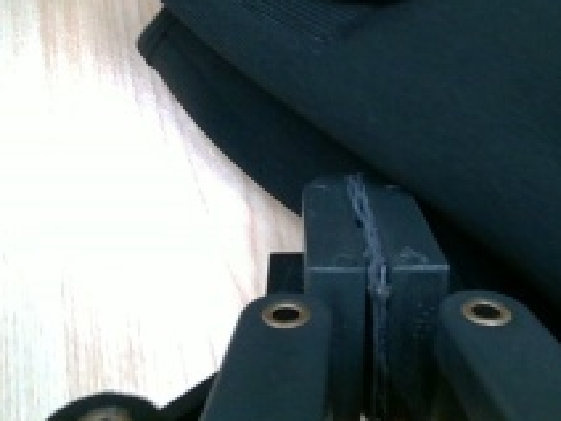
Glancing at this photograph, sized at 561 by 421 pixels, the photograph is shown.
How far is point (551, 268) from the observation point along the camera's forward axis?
0.077 m

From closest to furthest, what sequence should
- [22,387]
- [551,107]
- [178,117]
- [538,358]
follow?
[538,358] < [551,107] < [22,387] < [178,117]

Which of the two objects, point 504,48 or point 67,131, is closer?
point 504,48

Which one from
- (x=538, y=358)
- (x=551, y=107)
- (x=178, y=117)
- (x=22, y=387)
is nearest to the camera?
(x=538, y=358)

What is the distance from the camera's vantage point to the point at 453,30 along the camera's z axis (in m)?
0.090

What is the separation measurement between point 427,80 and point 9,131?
10.2 centimetres

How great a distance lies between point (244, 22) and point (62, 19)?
8.1cm

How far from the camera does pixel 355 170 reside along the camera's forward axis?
0.302 feet

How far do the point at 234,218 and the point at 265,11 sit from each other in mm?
46

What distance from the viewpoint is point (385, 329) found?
0.065m

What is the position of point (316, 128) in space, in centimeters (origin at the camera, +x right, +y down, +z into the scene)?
(0.6, -1.4, 9.8)

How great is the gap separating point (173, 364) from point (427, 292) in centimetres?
6.4

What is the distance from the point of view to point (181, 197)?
127mm

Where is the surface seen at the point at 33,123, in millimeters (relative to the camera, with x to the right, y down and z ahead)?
(-59, -21, 140)

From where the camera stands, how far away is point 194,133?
0.436ft

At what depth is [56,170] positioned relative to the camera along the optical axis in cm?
13.4

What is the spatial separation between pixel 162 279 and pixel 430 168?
2.45 inches

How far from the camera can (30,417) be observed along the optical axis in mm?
112

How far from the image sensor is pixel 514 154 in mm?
79

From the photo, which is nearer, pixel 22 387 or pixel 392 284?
pixel 392 284

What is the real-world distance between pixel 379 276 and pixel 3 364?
0.087 m

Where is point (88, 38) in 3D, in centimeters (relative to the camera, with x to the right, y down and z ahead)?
(-5.0, -4.5, 14.9)

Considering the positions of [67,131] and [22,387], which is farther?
[67,131]
